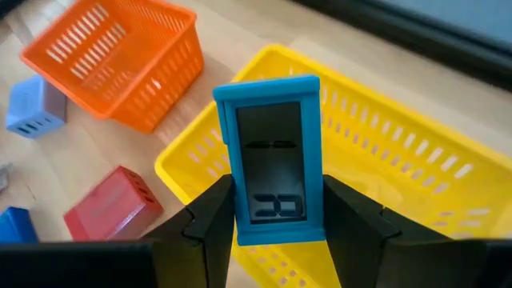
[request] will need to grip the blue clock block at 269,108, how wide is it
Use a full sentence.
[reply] A gripper closing on the blue clock block at 269,108 needs an opening of about 3.2 centimeters.
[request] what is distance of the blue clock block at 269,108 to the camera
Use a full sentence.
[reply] Relative to the camera, the blue clock block at 269,108 sits at a depth of 8.7 centimeters.
